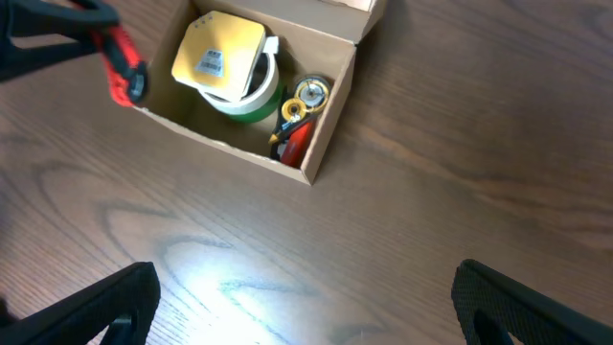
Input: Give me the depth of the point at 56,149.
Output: 418 mm from the camera.
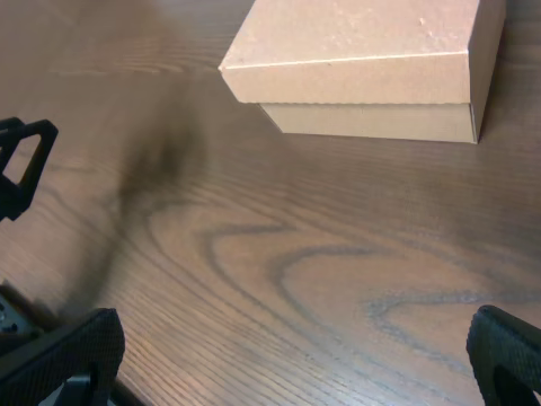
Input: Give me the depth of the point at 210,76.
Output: 507 mm from the camera.
